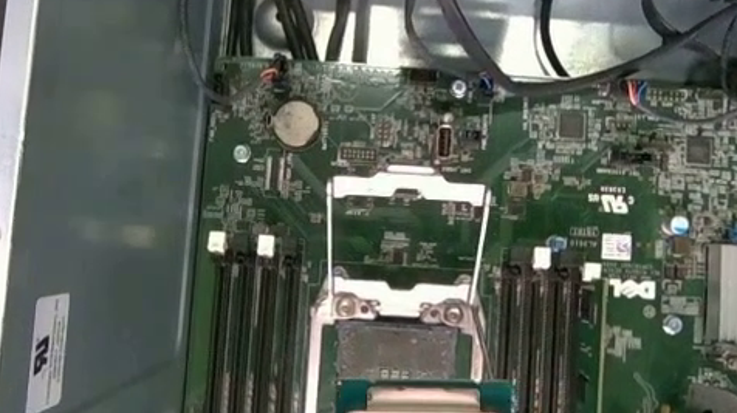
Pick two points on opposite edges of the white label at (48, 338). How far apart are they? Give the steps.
Real span ≈ 3.0 cm
Edge pixels: (42, 410), (52, 296)
Apparent span = sqrt((52 - 42)^2 + (410 - 296)^2) = 114 px
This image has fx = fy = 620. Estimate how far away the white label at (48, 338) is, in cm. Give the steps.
Depth = focal length * real span / apparent span = 620 * 3.0 / 114 = 16.3 cm
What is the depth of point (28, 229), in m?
0.15
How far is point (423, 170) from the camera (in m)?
0.22
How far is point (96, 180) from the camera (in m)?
0.18
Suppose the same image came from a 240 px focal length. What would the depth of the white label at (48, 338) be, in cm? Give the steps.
Depth = focal length * real span / apparent span = 240 * 3.0 / 114 = 6.3 cm
